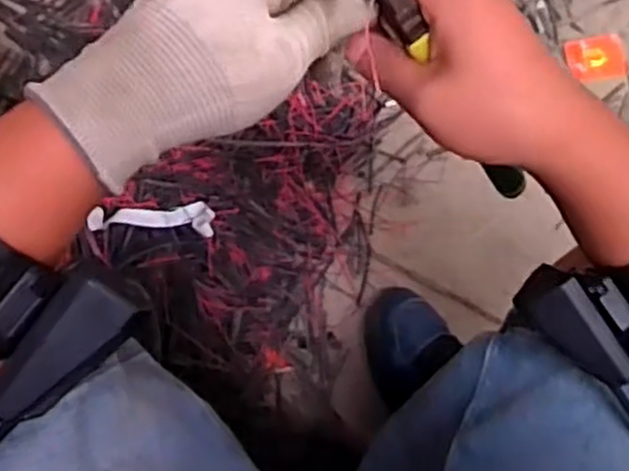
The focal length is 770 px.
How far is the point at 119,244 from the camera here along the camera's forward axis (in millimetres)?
823

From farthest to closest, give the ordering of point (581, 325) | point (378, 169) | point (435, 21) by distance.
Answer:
point (378, 169) → point (581, 325) → point (435, 21)

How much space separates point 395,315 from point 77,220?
0.544 m

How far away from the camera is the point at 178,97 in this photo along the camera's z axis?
30.8 centimetres

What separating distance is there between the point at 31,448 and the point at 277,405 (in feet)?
1.687

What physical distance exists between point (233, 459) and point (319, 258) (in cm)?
38.8

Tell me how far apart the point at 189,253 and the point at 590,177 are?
53.9 centimetres

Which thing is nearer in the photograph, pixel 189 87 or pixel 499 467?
pixel 189 87

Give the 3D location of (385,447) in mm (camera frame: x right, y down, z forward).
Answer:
(60, 180, 652)

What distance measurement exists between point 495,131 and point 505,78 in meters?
0.024

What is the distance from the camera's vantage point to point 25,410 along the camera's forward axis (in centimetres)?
31.7

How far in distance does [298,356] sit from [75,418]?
483 millimetres

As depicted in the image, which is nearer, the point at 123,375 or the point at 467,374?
the point at 123,375

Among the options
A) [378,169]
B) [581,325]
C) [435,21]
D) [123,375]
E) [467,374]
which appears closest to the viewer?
[435,21]

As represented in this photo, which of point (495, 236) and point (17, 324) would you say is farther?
point (495, 236)

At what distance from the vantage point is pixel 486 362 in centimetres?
51.5

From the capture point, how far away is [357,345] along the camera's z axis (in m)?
0.882

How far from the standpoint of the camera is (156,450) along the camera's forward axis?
0.448 metres

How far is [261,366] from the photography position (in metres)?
0.853

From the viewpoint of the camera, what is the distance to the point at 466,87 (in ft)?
1.142

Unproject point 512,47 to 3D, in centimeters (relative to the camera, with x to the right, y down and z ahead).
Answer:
(8.9, -8.5, 34.6)

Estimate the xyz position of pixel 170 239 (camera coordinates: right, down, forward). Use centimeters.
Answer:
(-15.1, 0.5, 82.1)

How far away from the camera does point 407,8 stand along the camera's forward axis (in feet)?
1.163
